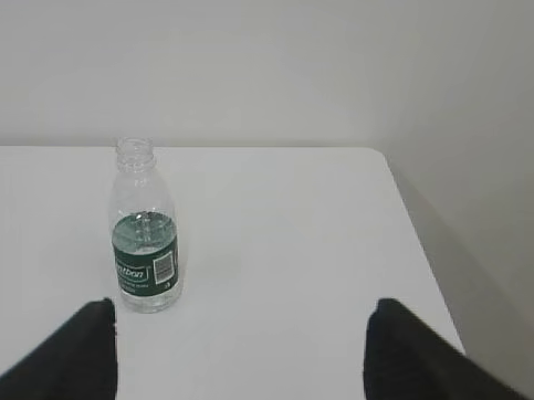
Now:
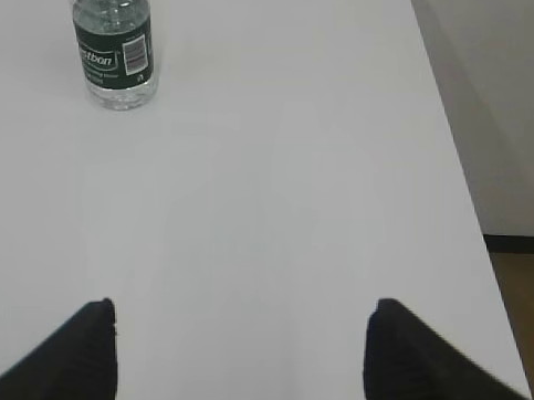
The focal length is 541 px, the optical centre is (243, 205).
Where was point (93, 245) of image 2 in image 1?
out of view
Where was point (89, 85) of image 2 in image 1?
[122, 294]
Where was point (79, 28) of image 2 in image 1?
[117, 250]
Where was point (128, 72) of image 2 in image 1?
[157, 281]
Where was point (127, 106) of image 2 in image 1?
[155, 309]
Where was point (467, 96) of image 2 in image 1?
[474, 276]
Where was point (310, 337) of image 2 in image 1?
out of view
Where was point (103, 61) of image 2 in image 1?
[136, 274]
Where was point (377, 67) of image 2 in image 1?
[379, 265]
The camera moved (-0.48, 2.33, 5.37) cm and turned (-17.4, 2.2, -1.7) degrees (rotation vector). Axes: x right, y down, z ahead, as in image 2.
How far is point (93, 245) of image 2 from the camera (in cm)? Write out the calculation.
Match in image 1: out of view, so can't triangulate
Depth ~ 38.6 cm
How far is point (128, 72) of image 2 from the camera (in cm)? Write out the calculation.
Match in image 1: (157, 281)
Lens distortion: small
With the camera's turn undone = (157, 281) rotated by (17.4, -2.2, 1.7) degrees = (135, 112)
Shift in y = 112 - 72 = 40 px
Pixels from centre = 112 - 205 = -93 px
Depth = (focal length * move down - pixels from centre * move ahead) / shift = (541 * 2.33 - (-93) * 5.37) / 40 = (1260.53 - (-499.41)) / 40 = 1759.94 / 40 = 44.0 cm
